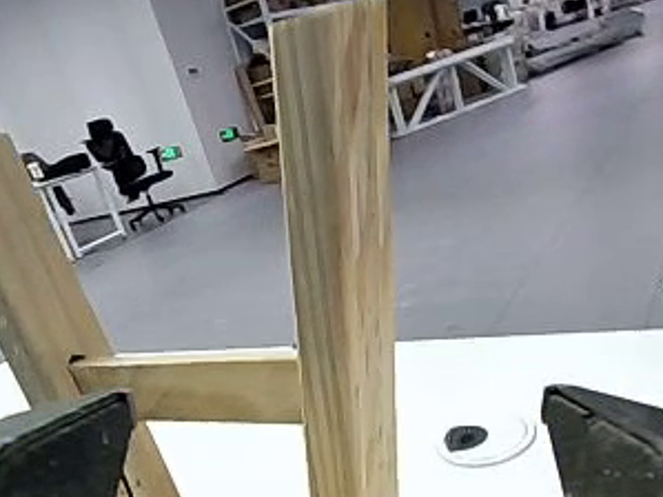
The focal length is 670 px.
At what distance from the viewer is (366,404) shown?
20.7cm

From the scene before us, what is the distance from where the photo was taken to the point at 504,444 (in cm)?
38.1

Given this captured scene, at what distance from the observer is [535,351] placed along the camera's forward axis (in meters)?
0.478

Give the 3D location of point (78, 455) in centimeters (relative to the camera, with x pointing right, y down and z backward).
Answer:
(-3.2, 2.6, -8.1)

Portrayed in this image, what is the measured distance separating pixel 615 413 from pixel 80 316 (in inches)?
8.31

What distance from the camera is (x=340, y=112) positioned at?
17.4cm

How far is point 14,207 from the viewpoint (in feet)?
0.758

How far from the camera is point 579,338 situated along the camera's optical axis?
478 millimetres

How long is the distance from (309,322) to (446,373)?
1.035 ft

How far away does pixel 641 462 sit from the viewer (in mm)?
70

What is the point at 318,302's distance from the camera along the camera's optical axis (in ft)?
0.619

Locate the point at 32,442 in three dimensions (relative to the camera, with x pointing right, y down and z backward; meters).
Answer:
(-0.034, 0.022, -0.072)

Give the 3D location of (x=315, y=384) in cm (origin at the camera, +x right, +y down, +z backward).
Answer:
(-0.4, 4.1, -19.7)

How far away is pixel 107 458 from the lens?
0.089 m
